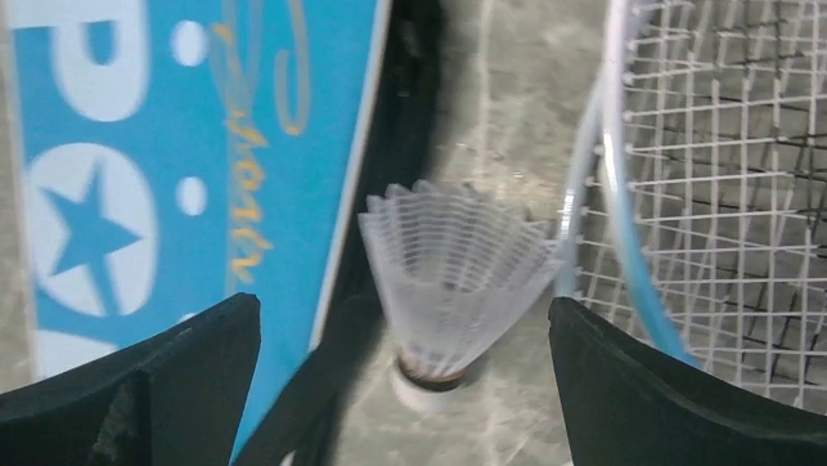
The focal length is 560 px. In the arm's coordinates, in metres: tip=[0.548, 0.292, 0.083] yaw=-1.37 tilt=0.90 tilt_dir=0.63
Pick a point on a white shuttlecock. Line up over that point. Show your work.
White shuttlecock: pixel (463, 259)
Going straight down, the gripper lands at: (419, 301)
Gap right in the image ≈ -0.010 m, ignoring height (the point only appears right of the landing spot because of the viewpoint)
Gap up in the image ≈ 0.006 m
Image right, in the arm's axes = (cos(yaw), sin(yaw)) = (cos(-1.37), sin(-1.37)) = (0.199, -0.980)
Image up, in the arm's axes = (-sin(yaw), cos(yaw)) = (0.980, 0.199)
Move = gap right × image right + gap up × image up = -0.010 × (0.199, -0.980) + 0.006 × (0.980, 0.199) = (0.004, 0.011) m
Target = tip + move = (0.548, 0.292) + (0.004, 0.011) = (0.552, 0.303) m
Distance to move = √(0.004² + 0.011²) = 0.012 m
Lined up to begin with (within 0.02 m)? 0.012 < 0.02, so yes
